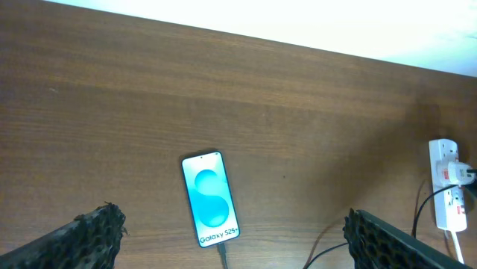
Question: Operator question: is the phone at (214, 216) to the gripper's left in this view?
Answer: yep

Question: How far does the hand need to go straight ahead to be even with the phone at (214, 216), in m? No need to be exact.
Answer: 0.25m in the pointing direction.

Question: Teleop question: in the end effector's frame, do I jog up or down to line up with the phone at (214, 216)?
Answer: Move the gripper down.

